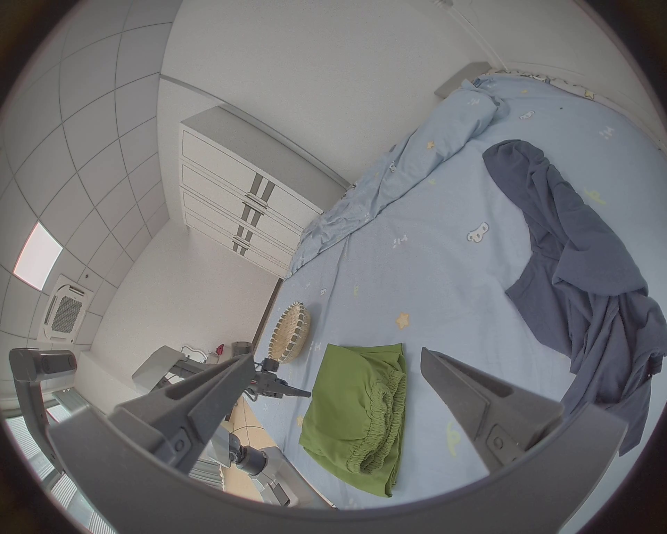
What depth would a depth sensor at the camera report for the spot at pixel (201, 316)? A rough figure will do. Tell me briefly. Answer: Estimated at 286 centimeters.
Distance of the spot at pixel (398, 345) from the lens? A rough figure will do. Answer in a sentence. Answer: The spot at pixel (398, 345) sits about 32 centimeters away.
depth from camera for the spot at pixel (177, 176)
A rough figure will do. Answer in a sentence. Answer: It's about 200 centimeters away.
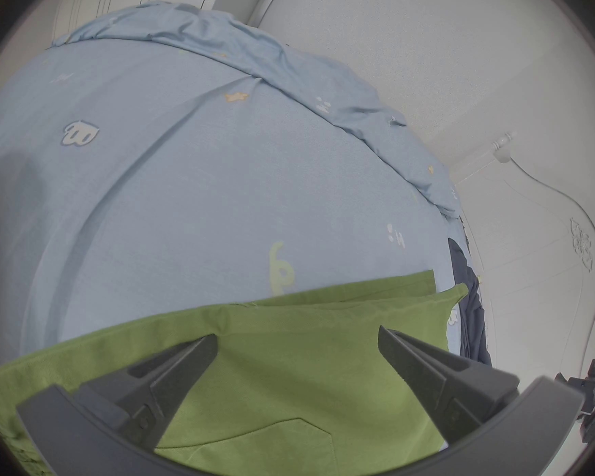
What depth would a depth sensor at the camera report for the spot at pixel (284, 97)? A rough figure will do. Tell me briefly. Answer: Estimated at 27 centimeters.
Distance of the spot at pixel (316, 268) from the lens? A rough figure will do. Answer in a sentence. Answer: The spot at pixel (316, 268) sits about 15 centimeters away.
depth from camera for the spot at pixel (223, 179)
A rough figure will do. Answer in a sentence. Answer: It's about 14 centimeters away.
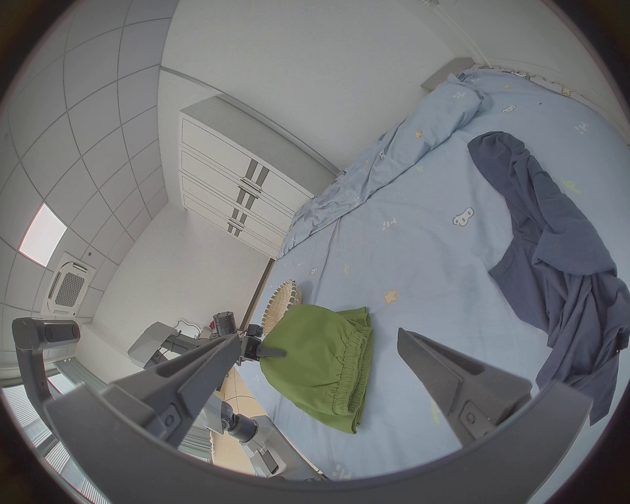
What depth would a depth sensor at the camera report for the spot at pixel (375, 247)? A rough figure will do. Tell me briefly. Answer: Estimated at 50 centimeters.
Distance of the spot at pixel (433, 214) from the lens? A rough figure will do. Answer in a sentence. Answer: The spot at pixel (433, 214) sits about 36 centimeters away.
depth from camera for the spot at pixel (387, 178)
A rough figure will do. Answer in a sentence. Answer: It's about 60 centimeters away.
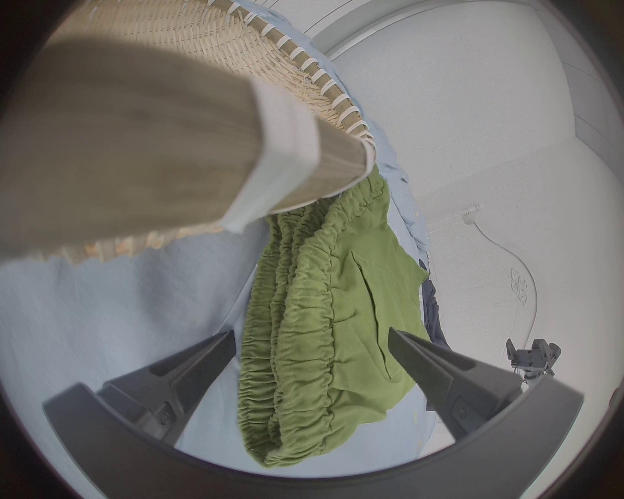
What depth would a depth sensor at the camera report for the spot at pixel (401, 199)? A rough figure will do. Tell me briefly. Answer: Estimated at 63 centimeters.
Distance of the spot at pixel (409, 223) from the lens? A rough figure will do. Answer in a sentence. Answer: The spot at pixel (409, 223) sits about 70 centimeters away.
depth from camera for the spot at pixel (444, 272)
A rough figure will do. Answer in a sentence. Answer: It's about 96 centimeters away.
